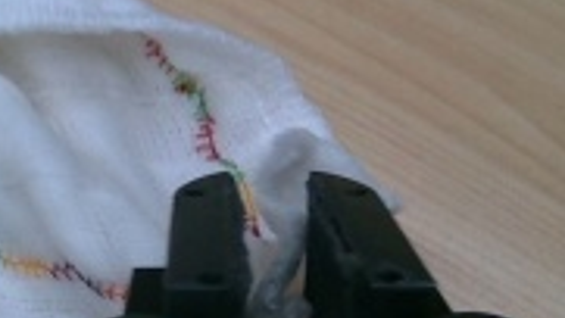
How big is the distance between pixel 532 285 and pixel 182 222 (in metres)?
0.11

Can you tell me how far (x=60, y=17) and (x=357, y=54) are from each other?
0.09 meters

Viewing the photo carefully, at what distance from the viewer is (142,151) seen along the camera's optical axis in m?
0.16

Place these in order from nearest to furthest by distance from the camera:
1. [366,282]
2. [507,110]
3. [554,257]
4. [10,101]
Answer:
[366,282] < [10,101] < [554,257] < [507,110]

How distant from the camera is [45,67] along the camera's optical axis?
5.95 inches

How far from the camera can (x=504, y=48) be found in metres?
0.21

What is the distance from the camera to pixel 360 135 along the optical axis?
181 millimetres

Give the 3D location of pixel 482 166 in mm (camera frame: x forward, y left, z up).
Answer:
(182, -51, -2)

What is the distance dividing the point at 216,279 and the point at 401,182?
0.11 meters

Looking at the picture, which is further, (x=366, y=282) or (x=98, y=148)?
(x=98, y=148)

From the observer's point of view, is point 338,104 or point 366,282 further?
point 338,104

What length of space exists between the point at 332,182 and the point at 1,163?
0.08m

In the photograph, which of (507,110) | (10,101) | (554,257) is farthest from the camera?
(507,110)

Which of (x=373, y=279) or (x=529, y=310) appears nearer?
(x=373, y=279)

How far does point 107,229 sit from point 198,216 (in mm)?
57

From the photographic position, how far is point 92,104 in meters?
0.15

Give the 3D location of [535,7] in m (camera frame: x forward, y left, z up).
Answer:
(0.218, -0.077, 0.046)

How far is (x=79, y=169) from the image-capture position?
146mm

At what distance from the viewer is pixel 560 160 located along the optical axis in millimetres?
188

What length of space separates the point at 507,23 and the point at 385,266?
0.15 metres

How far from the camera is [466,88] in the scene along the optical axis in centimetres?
19.5

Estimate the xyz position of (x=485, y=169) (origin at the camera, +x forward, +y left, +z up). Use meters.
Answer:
(0.182, -0.052, -0.003)

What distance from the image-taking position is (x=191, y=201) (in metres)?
0.09
